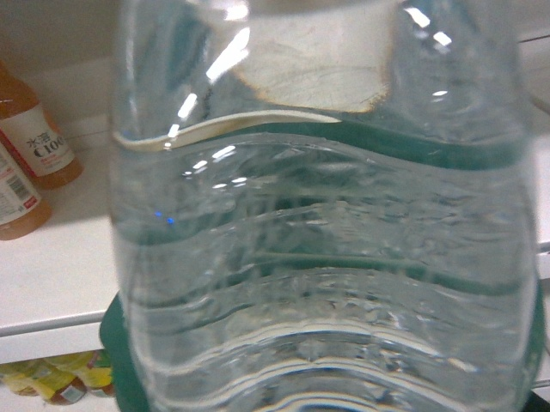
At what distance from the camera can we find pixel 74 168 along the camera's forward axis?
1.567ft

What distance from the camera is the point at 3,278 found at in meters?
0.342

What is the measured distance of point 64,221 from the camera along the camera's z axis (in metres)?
0.400

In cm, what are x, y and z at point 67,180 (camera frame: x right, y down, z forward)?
(-29.5, -4.6, 47.2)

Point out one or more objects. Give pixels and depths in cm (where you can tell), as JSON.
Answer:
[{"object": "white shelf", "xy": [60, 258], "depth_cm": 35.0}, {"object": "clear ribbed water bottle", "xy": [318, 215]}]

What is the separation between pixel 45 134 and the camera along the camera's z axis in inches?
17.11

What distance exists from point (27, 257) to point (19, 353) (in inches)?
4.13

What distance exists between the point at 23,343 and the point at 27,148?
0.254m

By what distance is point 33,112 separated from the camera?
16.56 inches

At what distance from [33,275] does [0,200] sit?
3.78 inches

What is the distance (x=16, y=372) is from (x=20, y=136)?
312 millimetres

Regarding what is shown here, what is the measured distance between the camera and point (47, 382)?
1.625ft

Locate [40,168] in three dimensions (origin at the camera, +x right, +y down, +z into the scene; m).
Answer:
(-0.313, -0.059, 0.445)

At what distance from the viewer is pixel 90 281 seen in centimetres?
31.4

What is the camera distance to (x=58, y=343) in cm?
29.4
